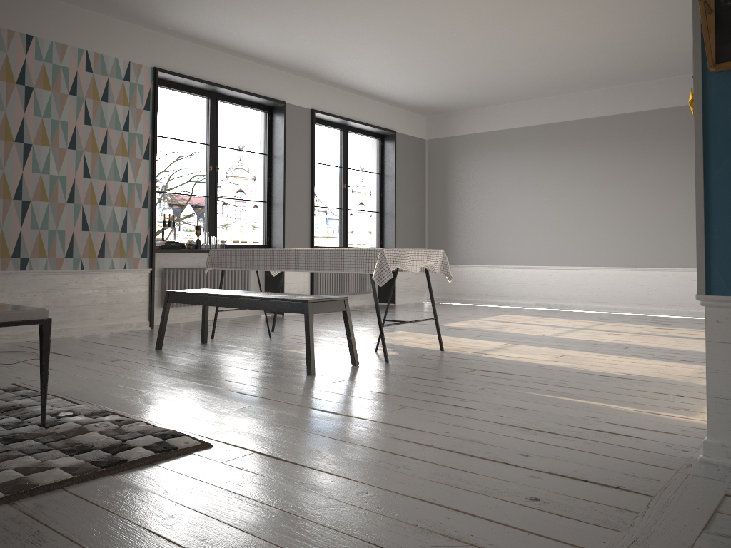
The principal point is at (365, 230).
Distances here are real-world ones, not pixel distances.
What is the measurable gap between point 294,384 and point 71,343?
2583 millimetres

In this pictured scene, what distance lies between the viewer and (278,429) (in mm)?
2652

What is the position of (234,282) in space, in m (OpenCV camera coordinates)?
(-1.53, 0.60, 7.40)

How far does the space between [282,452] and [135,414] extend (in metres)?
0.93

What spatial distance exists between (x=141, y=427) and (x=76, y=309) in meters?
3.55

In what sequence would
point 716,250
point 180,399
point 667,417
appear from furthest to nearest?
point 180,399 → point 667,417 → point 716,250

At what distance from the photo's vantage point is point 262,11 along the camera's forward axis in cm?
588

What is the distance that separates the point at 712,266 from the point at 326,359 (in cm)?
278

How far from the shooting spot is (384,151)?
9.65 metres

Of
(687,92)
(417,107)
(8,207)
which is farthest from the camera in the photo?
(417,107)

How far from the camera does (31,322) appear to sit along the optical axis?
8.40ft

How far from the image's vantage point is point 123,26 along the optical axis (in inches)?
241

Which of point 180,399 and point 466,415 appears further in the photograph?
point 180,399

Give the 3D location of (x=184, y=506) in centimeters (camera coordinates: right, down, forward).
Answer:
(-53, 80, 183)

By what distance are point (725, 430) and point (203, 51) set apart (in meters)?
6.14

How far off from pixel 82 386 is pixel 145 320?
2.78 metres

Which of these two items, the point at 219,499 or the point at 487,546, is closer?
the point at 487,546

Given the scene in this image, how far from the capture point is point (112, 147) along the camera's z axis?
601 cm

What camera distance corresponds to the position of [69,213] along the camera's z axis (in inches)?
224

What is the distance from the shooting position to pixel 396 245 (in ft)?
31.4

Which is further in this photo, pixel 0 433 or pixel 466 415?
pixel 466 415

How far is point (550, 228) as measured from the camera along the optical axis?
29.2ft

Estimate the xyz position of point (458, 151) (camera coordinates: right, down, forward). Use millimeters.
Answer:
(1458, -1241, 9886)
